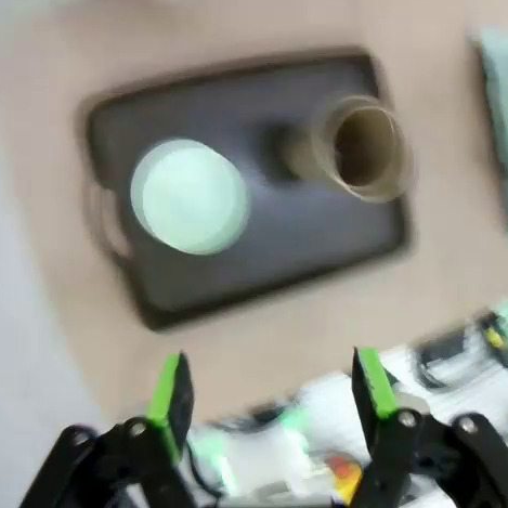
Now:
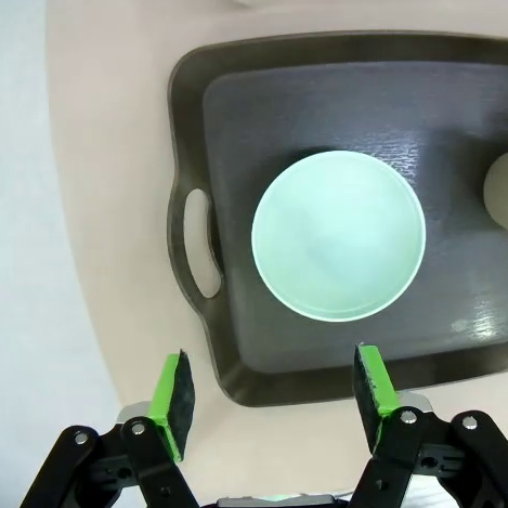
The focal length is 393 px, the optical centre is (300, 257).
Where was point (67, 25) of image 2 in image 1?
[5, 93]
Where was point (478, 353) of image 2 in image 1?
[309, 271]
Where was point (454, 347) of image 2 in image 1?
[290, 270]
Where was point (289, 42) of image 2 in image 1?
[145, 90]
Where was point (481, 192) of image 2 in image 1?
[282, 161]
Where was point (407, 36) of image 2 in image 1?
[215, 73]
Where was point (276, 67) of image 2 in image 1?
[140, 107]
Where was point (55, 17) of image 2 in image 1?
out of view
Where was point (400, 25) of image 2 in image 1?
[214, 66]
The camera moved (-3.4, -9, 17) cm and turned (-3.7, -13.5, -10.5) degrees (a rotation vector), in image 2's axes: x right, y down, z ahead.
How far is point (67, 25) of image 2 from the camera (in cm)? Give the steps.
Same point in image 1: (5, 93)
Lens distortion: too large to triangulate
Estimated depth ≈ 25.4 cm
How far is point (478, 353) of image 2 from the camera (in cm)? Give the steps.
Same point in image 1: (309, 271)
Lens distortion: too large to triangulate
Estimated depth ≈ 33.4 cm
